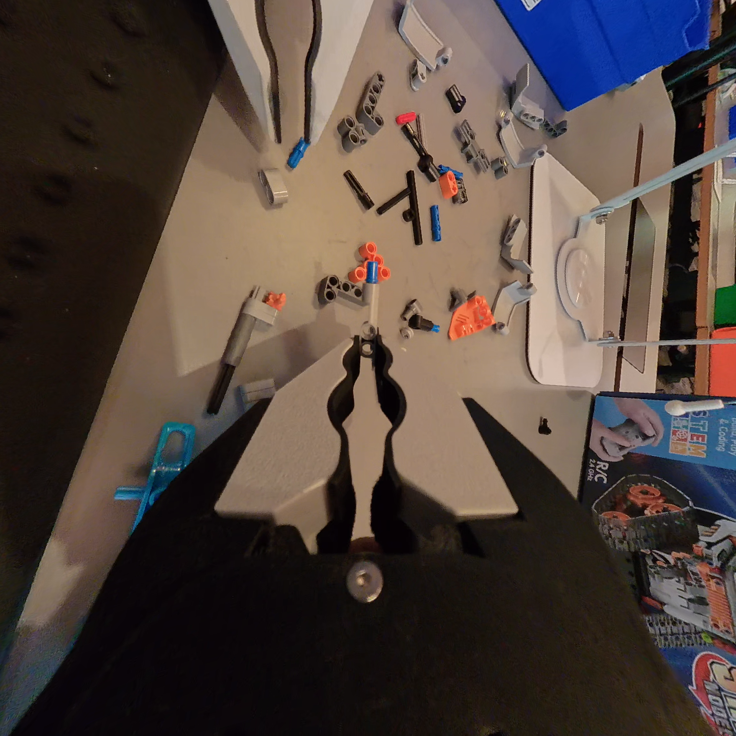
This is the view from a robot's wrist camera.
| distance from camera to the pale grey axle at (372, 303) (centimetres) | 13.0 |
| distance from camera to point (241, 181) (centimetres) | 14.4 |
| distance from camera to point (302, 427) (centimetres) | 8.3 |
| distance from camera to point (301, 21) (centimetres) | 16.1 |
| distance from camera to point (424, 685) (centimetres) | 4.0 |
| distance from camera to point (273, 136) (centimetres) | 13.3 |
